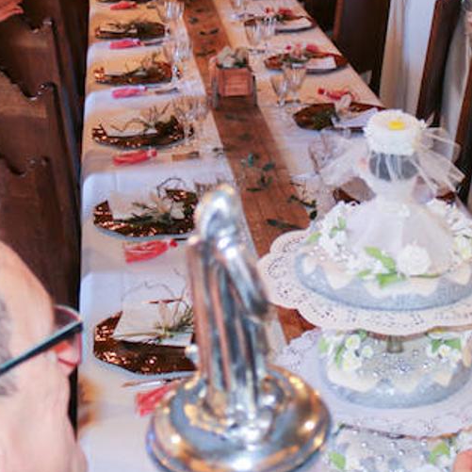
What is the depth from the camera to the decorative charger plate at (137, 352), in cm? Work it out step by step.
Edges: (97, 325), (190, 371)
True size across the line of sight ≈ 21.1 cm
Size in the image = sqrt((190 - 97)^2 + (371 - 325)^2) = 104 px
Focal length ≈ 1180 px
Distance from the camera = focal length * true size / size in the image = 1180 * 21.1 / 104 = 239.4 cm
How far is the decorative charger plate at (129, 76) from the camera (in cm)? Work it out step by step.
Edges: (93, 78), (173, 71)
True size across the line of sight ≈ 30.9 cm
Size in the image = sqrt((173 - 93)^2 + (78 - 71)^2) = 80 px
Distance from the camera = focal length * true size / size in the image = 1180 * 30.9 / 80 = 455.8 cm
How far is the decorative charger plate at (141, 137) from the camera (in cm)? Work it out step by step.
Edges: (93, 140), (188, 128)
True size across the line of sight ≈ 30.5 cm
Size in the image = sqrt((188 - 93)^2 + (140 - 128)^2) = 96 px
Distance from the camera = focal length * true size / size in the image = 1180 * 30.5 / 96 = 374.9 cm
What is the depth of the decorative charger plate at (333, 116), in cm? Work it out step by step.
Edges: (297, 110), (381, 109)
True size across the line of sight ≈ 27.8 cm
Size in the image = sqrt((381 - 297)^2 + (110 - 109)^2) = 84 px
Distance from the camera = focal length * true size / size in the image = 1180 * 27.8 / 84 = 390.5 cm
